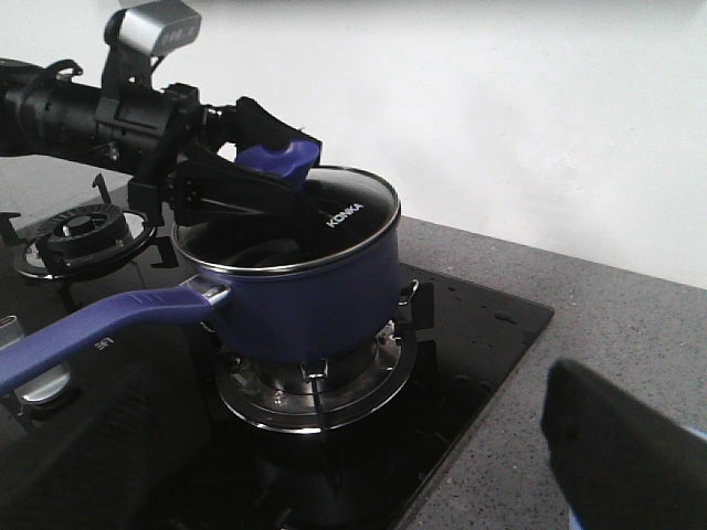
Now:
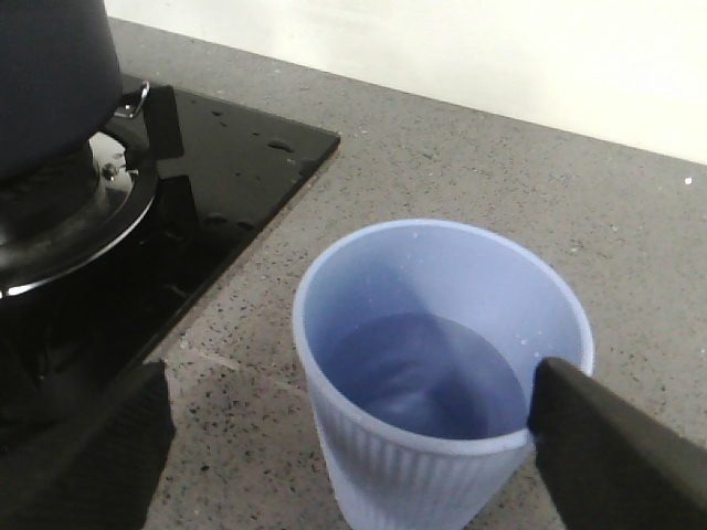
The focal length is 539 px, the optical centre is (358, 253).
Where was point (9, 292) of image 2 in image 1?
[331, 428]
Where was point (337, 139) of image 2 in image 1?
[552, 312]
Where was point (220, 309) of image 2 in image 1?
[472, 455]
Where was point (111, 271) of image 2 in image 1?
[392, 416]
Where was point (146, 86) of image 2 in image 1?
[416, 283]
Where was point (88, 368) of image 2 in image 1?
[388, 491]
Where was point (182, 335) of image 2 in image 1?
[447, 472]
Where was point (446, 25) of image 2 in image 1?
[646, 217]
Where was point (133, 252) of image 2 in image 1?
[405, 403]
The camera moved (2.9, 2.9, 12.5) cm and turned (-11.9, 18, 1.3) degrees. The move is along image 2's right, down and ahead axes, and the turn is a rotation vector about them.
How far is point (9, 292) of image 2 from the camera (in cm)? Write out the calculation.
Same point in image 1: (331, 428)
Lens distortion: small
Corrected for the turn = (331, 428) rotated by (11.9, -18, -1.3) degrees = (160, 320)
Disparity in x = 160 - 9 = 151 px
Pixels from centre = 160 - 358 = -198 px
Depth = (focal length * move right - pixels from centre * move ahead) / disparity = (539 * 2.9 - (-198) * 12.5) / 151 = (1563.1 - (-2475)) / 151 = 4038.1 / 151 = 26.7 cm
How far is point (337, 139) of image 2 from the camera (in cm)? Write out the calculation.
Same point in image 1: (552, 312)
Lens distortion: small
Corrected for the turn = (552, 312) rotated by (11.9, -18, -1.3) degrees = (374, 196)
Disparity in y = 196 - 139 = 57 px
Pixels from centre = 196 - 253 = -57 px
Depth = (focal length * move down - pixels from centre * move ahead) / disparity = (539 * 2.9 - (-57) * 12.5) / 57 = (1563.1 - (-712.5)) / 57 = 2275.6 / 57 = 39.9 cm
